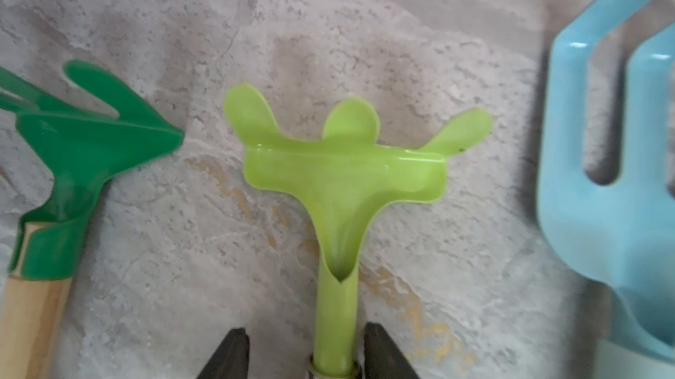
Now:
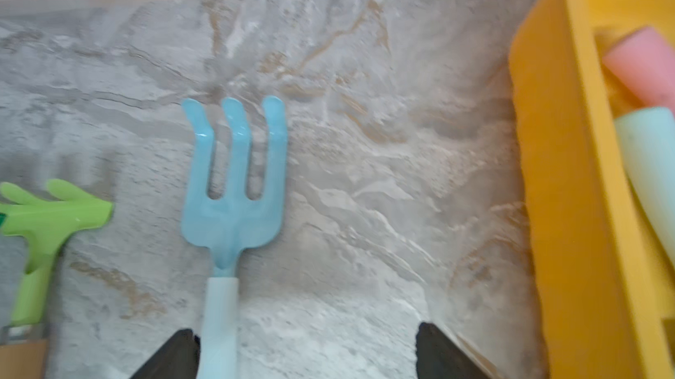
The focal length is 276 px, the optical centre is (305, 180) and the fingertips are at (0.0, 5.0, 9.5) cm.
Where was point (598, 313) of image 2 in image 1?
out of view
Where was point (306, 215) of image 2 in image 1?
out of view
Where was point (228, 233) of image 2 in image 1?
[641, 262]
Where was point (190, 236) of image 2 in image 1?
[564, 255]
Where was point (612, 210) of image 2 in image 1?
out of view
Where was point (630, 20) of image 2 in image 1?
out of view
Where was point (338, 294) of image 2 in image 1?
out of view
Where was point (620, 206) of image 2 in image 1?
out of view
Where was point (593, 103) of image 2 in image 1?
out of view
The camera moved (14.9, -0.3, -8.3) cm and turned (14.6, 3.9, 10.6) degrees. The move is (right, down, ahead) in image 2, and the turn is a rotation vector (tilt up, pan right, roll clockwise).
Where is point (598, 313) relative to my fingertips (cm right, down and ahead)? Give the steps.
In image 1: out of view, so can't triangulate
Depth by eye ≈ 10.7 cm
Right of the camera ≈ 11.4 cm
Down from the camera ≈ 4.8 cm
Offset = (right, down, depth) - fingertips = (11.4, 4.8, 10.7) - (0.0, 5.0, 9.5) = (11.4, -0.2, 1.2) cm
Between the fingers? no
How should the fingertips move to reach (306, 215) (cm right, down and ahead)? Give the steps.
In image 1: out of view, so can't triangulate
Depth by eye ≈ 17.7 cm
Right of the camera ≈ 0.0 cm
Down from the camera ≈ 2.1 cm
Offset = (right, down, depth) - fingertips = (0.0, 2.1, 17.7) - (0.0, 5.0, 9.5) = (0.0, -2.9, 8.2) cm
Between the fingers? no
